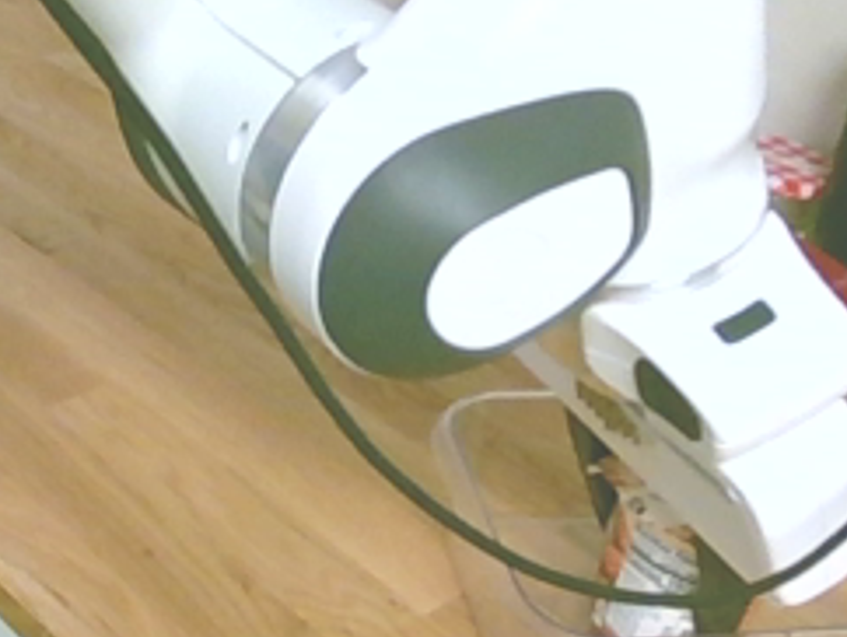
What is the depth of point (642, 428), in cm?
52.3
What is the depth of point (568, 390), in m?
0.57
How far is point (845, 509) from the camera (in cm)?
46.3
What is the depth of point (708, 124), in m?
0.41
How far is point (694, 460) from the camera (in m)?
0.50
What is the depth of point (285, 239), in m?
0.40
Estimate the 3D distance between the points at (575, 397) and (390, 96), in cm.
22.6
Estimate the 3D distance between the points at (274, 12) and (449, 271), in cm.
11.5
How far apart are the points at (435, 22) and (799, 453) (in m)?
0.19
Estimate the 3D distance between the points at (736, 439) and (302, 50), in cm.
18.2
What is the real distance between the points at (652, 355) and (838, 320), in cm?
6.1
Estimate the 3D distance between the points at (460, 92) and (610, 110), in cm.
4.3
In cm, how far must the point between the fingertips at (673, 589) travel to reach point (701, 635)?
4.0
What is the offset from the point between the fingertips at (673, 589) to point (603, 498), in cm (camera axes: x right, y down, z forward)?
-3.4, -4.2, -0.7
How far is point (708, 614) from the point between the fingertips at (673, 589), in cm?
5.6
